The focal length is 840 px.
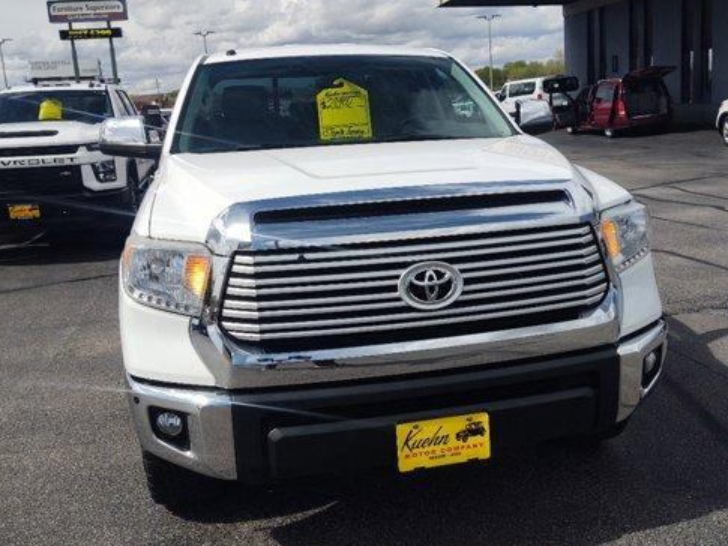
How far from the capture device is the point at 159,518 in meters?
3.27

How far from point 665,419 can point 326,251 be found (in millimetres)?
2108

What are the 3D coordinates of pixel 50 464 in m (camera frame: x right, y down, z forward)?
(-1.39, 0.85, 3.84)

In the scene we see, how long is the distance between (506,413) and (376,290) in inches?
23.0

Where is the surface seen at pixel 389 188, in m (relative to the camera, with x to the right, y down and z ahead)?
(0.08, -0.28, 2.73)

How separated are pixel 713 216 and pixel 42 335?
714cm

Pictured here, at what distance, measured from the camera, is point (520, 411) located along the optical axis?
2711 millimetres

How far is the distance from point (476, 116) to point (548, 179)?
1618mm

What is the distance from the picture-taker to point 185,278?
8.99 ft

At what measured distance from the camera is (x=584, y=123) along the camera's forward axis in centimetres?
2496

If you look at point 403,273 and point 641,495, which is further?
point 641,495

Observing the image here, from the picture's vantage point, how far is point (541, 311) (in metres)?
2.76

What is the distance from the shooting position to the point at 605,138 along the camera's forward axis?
23.4 meters

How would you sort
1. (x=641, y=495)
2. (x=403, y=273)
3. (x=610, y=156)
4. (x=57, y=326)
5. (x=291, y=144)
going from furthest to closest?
(x=610, y=156) → (x=57, y=326) → (x=291, y=144) → (x=641, y=495) → (x=403, y=273)

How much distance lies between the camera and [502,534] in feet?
9.85

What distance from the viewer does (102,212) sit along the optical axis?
884 cm

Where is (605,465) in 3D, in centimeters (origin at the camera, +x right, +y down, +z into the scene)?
(100, 80, 346)

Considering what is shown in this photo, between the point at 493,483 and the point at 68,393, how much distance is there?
2573 millimetres

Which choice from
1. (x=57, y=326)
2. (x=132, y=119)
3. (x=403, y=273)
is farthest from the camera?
(x=57, y=326)

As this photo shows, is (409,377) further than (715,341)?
No

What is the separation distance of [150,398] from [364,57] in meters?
2.53

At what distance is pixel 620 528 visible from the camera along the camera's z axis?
9.77 feet

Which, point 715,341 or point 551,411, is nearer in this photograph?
point 551,411
